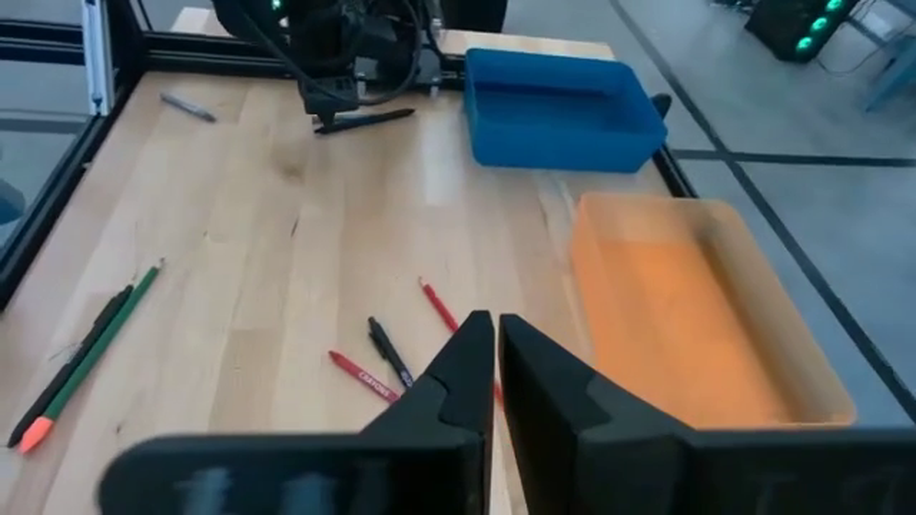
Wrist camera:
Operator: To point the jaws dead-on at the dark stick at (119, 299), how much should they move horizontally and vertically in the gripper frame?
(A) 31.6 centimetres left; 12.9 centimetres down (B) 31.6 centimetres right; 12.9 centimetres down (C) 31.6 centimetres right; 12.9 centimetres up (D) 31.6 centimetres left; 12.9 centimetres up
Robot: A
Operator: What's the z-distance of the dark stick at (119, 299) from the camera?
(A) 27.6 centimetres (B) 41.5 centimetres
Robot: B
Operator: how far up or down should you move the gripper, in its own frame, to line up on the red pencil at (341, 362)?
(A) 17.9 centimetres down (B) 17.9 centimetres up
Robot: A
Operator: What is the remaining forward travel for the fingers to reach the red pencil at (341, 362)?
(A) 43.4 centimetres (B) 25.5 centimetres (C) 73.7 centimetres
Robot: B
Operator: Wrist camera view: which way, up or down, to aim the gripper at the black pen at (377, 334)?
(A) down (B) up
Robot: A
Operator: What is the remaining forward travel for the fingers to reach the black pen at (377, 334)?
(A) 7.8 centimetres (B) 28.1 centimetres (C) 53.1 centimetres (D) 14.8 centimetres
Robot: B
